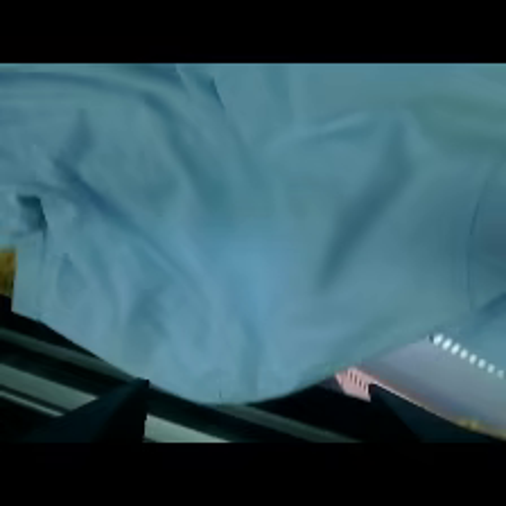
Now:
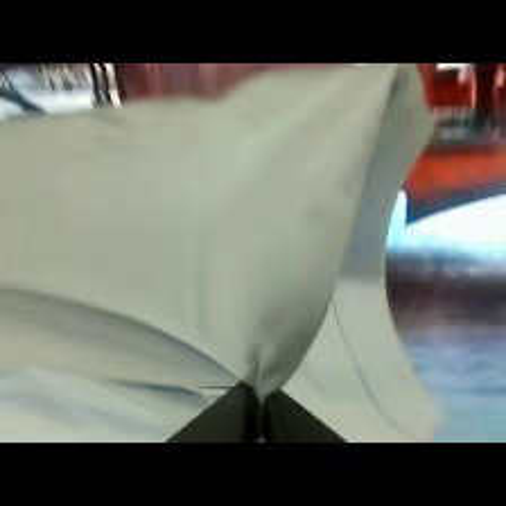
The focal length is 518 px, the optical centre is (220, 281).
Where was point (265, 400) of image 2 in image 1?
on the gripper
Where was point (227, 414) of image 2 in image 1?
on the gripper
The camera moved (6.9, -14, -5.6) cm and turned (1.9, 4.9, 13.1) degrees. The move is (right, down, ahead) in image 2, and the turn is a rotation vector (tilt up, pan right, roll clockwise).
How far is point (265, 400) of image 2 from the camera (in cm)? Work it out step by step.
In image 1: it moves with the camera, so can't triangulate
Depth by eye ≈ 14.5 cm
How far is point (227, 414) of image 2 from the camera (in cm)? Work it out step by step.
In image 1: it moves with the camera, so can't triangulate
Depth by eye ≈ 13.0 cm
